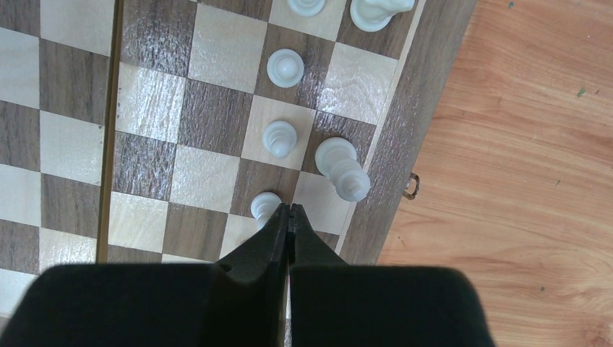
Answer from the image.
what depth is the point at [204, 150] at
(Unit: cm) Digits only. 14.7
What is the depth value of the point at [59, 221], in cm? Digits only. 15.6
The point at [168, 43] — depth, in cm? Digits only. 13.1
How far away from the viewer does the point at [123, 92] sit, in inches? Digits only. 5.4
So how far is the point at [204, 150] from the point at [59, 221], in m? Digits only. 0.085
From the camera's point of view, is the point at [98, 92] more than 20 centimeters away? No
